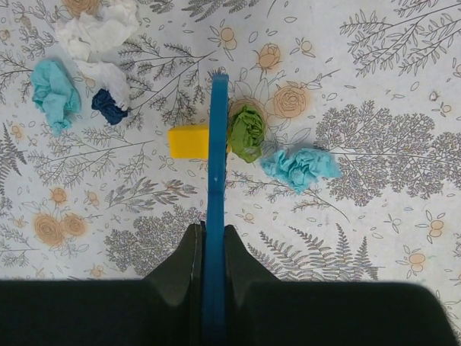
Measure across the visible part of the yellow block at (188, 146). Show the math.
Real size ~ 2.7 cm
Endpoints: (188, 126), (188, 158)
Size in pixels = 158 - 126 = 32 px
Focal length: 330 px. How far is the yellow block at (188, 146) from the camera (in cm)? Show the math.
Distance from the camera = focal length * real size / size in pixels = 330 * 2.7 / 32 = 27.8 cm
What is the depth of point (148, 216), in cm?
35.2
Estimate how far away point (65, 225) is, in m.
0.388
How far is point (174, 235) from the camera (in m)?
0.353
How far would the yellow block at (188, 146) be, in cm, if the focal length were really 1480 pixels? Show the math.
Distance from the camera = focal length * real size / size in pixels = 1480 * 2.7 / 32 = 124.9 cm
